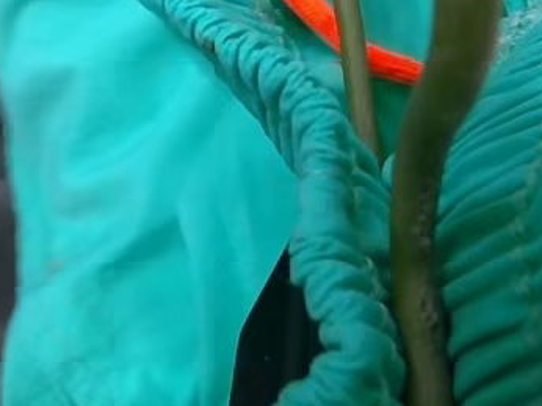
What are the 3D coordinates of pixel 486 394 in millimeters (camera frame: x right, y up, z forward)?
(22, -20, 64)

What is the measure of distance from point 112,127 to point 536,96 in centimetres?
9.7

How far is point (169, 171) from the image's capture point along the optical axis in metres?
0.13

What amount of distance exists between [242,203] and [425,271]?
6.3 cm

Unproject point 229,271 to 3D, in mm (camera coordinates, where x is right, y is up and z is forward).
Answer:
(-8, -13, 125)

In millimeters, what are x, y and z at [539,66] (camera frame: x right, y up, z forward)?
(35, 17, 76)

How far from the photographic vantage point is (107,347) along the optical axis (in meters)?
0.14

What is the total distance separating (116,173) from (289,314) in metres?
0.09

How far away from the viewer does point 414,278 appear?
6.5cm

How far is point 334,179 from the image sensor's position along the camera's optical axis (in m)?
0.07

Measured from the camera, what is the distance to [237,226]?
0.408 feet

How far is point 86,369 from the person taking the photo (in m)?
0.14

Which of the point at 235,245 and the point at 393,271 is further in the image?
the point at 235,245

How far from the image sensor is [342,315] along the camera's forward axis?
0.202 ft

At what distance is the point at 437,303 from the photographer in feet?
0.21

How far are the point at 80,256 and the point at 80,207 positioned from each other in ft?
0.04

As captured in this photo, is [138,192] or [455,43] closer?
[455,43]

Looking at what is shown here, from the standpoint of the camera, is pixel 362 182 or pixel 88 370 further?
pixel 88 370

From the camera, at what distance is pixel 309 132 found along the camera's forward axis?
72 millimetres

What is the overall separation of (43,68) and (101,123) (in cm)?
2.2

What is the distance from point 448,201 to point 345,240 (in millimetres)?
12
